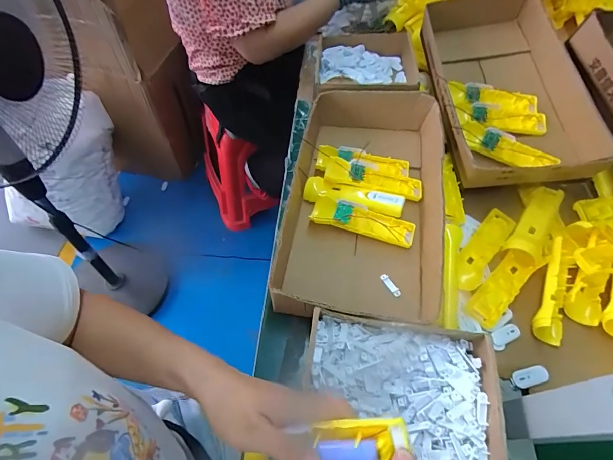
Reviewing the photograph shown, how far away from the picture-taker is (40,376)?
0.24 meters

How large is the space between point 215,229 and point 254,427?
124.6cm

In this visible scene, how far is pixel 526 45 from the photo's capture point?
70.2 centimetres

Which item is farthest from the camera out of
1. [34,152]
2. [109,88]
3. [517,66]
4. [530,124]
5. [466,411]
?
[109,88]

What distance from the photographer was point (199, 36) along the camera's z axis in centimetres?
81.9

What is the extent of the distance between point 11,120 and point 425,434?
1257 millimetres

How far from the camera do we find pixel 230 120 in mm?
1109

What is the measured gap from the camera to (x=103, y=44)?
100.9cm

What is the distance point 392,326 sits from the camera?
0.43 m

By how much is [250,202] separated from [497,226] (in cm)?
94.8

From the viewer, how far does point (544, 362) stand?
1.499 ft

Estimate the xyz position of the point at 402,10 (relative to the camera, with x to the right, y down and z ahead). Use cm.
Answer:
(24.8, -56.6, 89.7)

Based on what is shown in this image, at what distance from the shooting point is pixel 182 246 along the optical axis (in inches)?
56.22

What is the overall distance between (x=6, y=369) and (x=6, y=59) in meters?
0.52

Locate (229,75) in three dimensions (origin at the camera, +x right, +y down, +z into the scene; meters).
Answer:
(-0.203, -0.403, 0.899)

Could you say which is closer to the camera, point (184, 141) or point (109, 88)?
point (109, 88)

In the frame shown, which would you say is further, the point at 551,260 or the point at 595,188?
the point at 595,188

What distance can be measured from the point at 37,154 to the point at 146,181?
1.637 feet

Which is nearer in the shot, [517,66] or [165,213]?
[517,66]

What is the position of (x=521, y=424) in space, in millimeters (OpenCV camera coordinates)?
(235, 212, 377)

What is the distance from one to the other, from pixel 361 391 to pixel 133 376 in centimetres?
25.4

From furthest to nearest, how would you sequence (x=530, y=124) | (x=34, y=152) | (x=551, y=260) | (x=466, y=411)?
(x=34, y=152) > (x=530, y=124) > (x=551, y=260) > (x=466, y=411)

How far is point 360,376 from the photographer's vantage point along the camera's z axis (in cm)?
41.5
